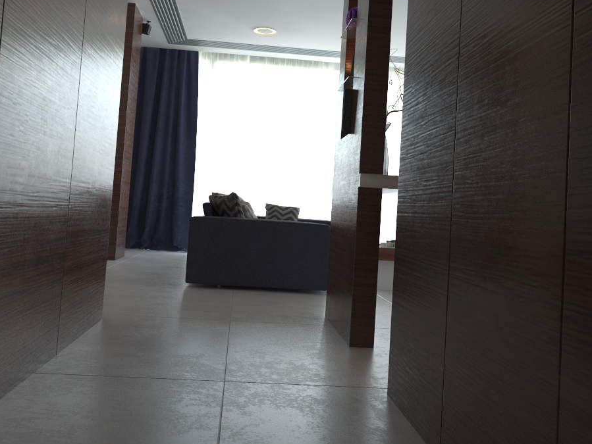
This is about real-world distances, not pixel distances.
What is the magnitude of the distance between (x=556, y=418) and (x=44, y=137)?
157 cm

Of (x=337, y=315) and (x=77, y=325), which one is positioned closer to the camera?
(x=77, y=325)

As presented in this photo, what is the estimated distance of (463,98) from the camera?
4.54ft

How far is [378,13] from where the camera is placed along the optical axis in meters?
2.57

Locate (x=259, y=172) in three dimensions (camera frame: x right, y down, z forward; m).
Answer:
(-0.48, -0.64, 7.50)

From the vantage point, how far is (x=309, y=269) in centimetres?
417

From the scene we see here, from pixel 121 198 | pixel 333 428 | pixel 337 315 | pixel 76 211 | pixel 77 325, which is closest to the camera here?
pixel 333 428

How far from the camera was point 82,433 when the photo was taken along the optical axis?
4.71 ft

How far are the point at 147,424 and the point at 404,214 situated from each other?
3.13ft

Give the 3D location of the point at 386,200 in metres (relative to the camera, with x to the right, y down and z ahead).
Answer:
(1.17, -0.28, 7.61)

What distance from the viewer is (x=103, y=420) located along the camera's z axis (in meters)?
1.53

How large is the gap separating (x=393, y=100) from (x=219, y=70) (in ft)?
7.56

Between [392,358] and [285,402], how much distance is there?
0.37 m

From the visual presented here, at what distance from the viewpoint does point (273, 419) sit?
64.2 inches

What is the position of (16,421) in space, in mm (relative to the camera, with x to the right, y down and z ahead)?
(-701, 499, 1479)

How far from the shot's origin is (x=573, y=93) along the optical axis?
92 cm

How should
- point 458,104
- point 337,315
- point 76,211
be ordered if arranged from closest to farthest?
point 458,104 < point 76,211 < point 337,315

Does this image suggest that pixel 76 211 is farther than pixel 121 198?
No

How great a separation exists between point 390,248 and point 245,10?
2.81 meters

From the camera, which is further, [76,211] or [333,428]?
[76,211]

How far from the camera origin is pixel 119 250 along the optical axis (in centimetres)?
583

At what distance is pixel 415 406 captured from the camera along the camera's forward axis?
164cm

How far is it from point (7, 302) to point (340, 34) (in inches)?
209
